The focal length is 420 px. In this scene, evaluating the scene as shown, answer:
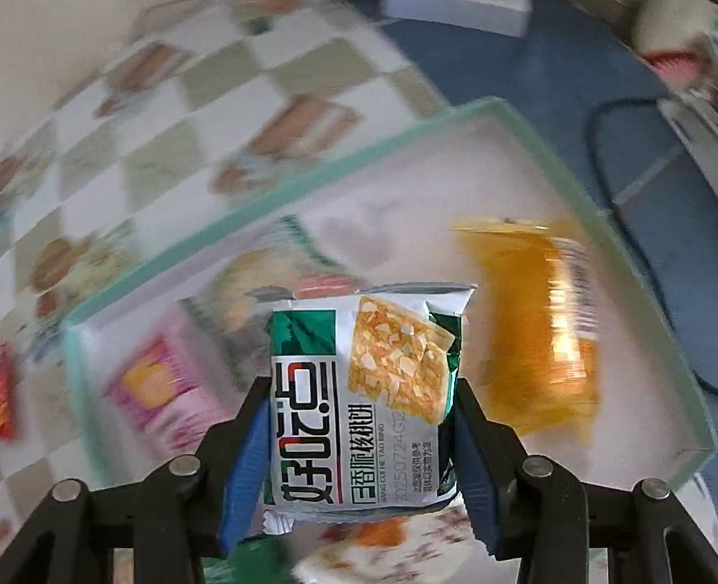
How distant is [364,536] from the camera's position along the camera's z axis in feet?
0.496

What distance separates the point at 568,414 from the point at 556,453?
40 mm

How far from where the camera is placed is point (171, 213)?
25.0cm

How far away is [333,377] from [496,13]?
300 mm

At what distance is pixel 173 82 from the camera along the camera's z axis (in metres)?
0.293

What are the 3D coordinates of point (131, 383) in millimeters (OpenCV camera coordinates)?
(-113, 46, 181)

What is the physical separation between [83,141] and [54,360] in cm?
19.3

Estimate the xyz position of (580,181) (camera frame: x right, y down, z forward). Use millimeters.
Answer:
(136, -67, 223)

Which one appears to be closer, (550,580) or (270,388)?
(550,580)

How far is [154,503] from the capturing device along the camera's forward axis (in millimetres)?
62

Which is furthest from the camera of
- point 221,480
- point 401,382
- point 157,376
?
point 157,376

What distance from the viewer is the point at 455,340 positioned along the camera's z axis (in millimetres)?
108

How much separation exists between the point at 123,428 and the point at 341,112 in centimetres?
24.3

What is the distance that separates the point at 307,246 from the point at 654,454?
0.735ft

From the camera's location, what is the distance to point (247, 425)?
0.293ft

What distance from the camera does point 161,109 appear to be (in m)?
0.285

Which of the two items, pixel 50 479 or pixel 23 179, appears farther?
pixel 23 179

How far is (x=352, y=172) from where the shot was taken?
0.223 metres

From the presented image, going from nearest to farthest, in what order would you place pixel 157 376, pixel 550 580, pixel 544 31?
pixel 550 580
pixel 157 376
pixel 544 31

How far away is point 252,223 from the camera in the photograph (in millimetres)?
221

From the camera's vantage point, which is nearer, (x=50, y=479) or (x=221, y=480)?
(x=221, y=480)

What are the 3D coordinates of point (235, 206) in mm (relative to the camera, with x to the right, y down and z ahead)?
(-77, -53, 245)

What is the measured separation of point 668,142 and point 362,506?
30.5 centimetres
